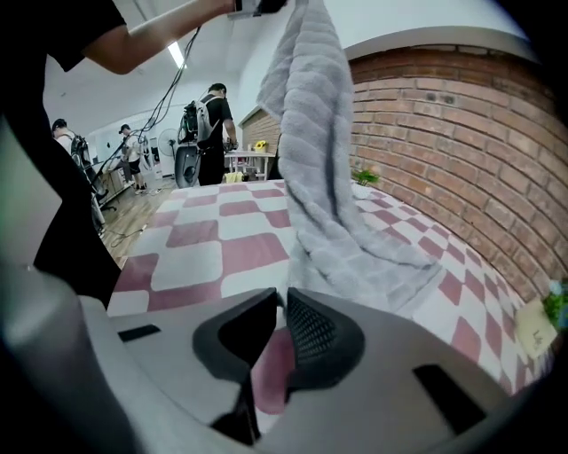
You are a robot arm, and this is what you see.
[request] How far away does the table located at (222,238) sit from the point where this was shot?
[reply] 0.194 m.
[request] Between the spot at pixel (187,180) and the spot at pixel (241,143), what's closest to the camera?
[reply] The spot at pixel (187,180).
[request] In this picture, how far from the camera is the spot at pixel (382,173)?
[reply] 0.511 m.
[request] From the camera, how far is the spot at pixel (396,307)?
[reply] 0.119 m.
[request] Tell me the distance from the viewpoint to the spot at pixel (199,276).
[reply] 0.134 m.
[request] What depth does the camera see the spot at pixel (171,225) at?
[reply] 0.206 m.
